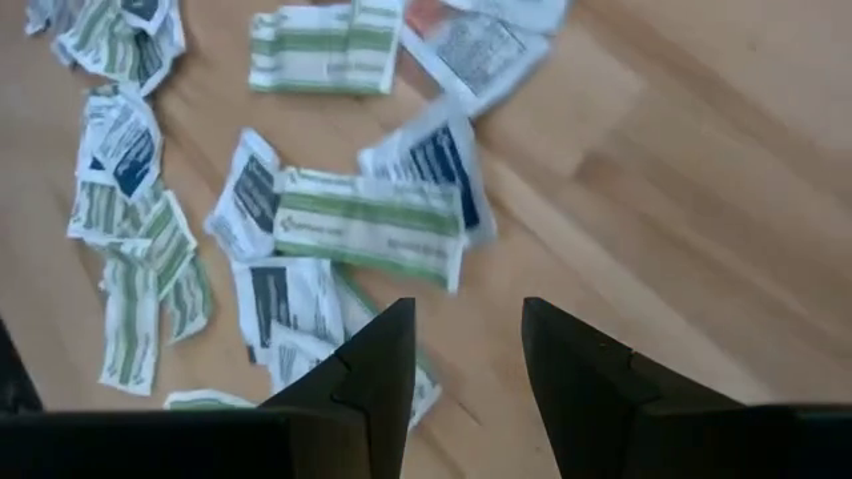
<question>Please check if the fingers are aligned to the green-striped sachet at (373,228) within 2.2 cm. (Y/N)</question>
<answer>N</answer>
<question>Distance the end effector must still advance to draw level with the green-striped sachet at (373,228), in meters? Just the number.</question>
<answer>0.056</answer>
